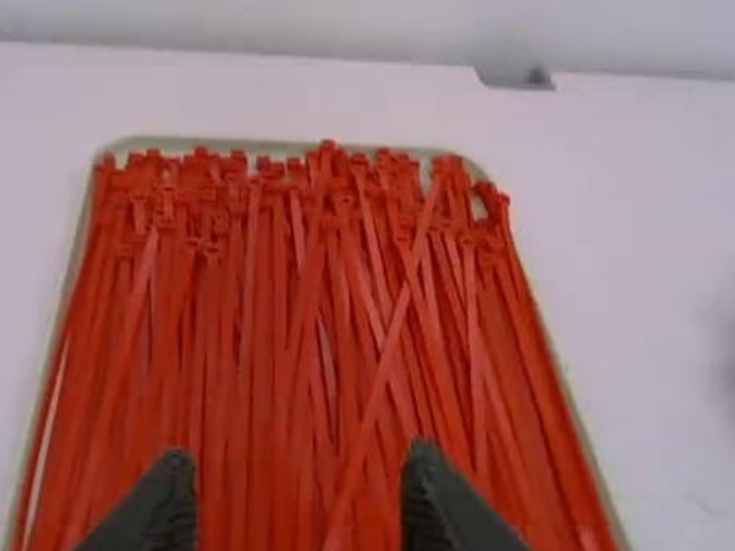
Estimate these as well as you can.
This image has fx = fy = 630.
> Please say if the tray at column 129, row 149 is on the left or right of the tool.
Left.
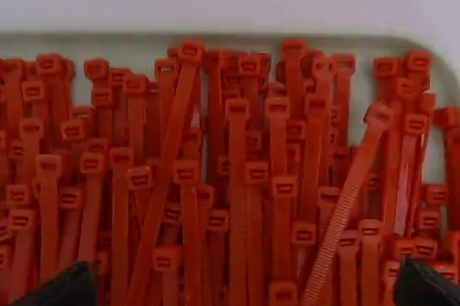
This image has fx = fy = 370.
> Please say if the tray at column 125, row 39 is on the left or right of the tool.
Left.
